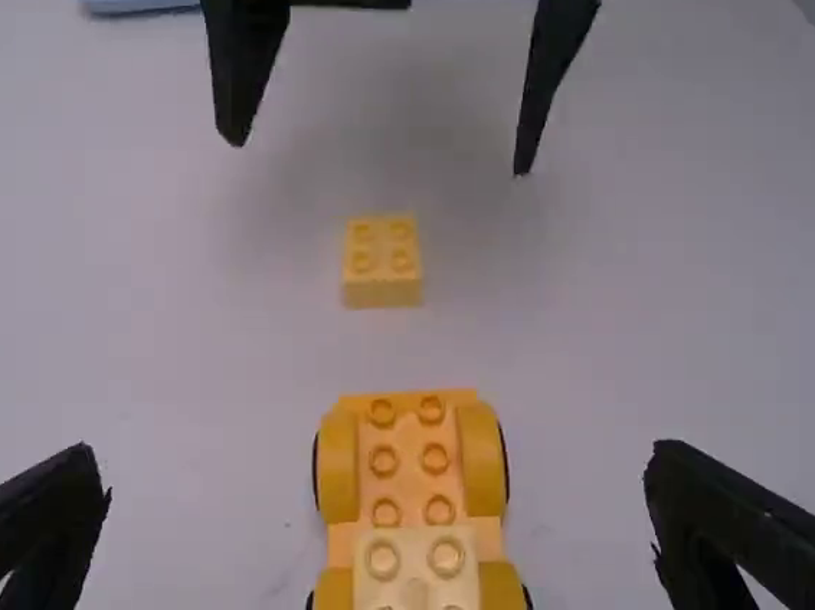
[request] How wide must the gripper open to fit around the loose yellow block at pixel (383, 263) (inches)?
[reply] 1.3 inches.
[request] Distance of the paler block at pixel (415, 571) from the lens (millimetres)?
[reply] 142 millimetres.
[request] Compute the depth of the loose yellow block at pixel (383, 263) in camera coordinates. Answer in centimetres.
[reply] 22.8 centimetres.
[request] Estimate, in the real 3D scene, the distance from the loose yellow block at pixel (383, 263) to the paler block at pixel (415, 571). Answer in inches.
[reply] 4.6 inches.
